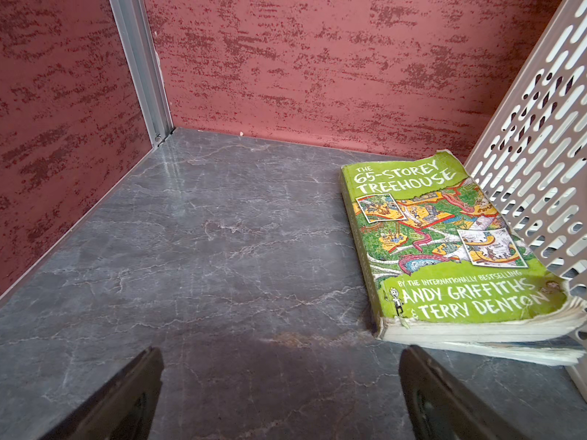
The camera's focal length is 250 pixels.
Q1. Depth of the point at (x=164, y=175) from the viewer in centimetres? Roughly is fine. Reply in plain English.
A1. 32cm or so.

Q2. Guess how far the point at (x=317, y=209) is from the lens. Answer in centimetres. Roughly is fine. Reply in plain English.
A2. It's 30cm away.

Q3. Tell me how much more distant the point at (x=59, y=88) is than the point at (x=317, y=374). Answer in centimetres. Roughly is fine. Reply in plain English.
A3. 9cm more distance.

Q4. Which of the point at (x=223, y=246) and the point at (x=195, y=364) is at the greater distance from the camera? Reply in plain English.
A4. That would be the point at (x=223, y=246).

Q5. i need the depth for the point at (x=429, y=199)
Answer in centimetres. Roughly is fine. Reply in plain English.
A5. Maybe 26cm.

Q6. How far from the point at (x=195, y=364) is the point at (x=59, y=88) in centimetres? Roughly is fine. Reply in plain English.
A6. 32cm or so.

